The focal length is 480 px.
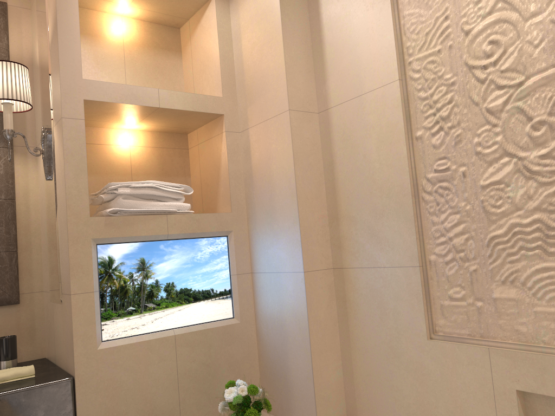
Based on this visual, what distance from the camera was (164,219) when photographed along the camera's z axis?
193 centimetres

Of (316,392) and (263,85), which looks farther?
(263,85)

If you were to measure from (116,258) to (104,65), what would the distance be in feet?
3.20

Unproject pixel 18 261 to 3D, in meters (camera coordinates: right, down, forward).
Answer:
(-1.10, 0.23, 2.05)

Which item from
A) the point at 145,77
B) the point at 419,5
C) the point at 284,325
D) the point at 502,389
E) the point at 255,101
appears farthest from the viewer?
the point at 145,77

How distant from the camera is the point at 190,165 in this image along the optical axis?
244cm

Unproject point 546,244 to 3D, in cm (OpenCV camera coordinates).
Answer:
(72, 10, 129)

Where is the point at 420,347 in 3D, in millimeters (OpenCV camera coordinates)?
(476, 463, 1596)

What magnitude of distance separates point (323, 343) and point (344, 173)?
0.67 meters

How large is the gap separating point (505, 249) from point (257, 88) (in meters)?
1.20

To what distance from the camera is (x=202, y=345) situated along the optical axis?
197cm

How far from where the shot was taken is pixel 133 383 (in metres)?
1.79

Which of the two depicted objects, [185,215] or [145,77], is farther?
[145,77]

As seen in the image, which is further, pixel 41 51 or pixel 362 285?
pixel 41 51

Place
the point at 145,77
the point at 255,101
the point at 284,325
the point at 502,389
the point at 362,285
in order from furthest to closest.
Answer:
the point at 145,77 → the point at 255,101 → the point at 284,325 → the point at 362,285 → the point at 502,389

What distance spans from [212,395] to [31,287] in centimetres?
91

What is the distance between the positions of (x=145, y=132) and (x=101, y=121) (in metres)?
0.26

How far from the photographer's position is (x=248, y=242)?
2157mm

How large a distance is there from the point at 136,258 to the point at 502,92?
139cm

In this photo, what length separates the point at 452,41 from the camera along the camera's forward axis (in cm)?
151

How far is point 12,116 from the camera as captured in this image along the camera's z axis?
186 cm

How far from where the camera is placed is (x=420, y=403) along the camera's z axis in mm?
1604

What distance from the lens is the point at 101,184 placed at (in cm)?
217
